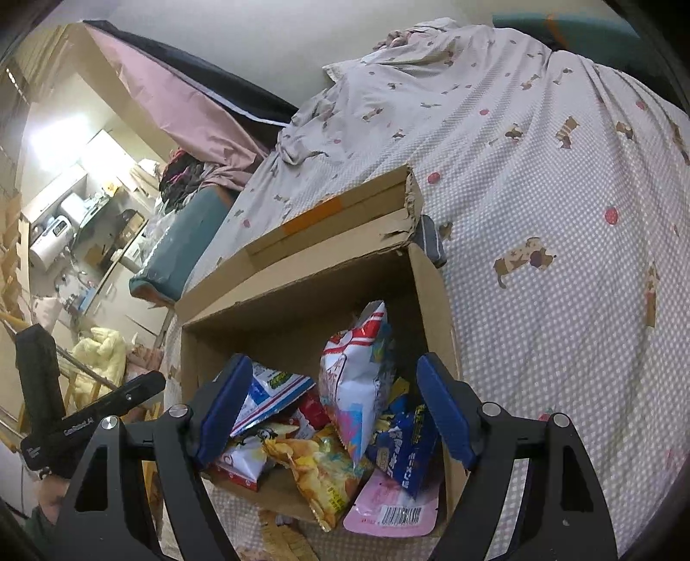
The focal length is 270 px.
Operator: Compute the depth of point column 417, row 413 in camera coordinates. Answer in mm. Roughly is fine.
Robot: about 154mm
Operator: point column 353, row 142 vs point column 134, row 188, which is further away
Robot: point column 134, row 188
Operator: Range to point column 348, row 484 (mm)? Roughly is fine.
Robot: about 153mm
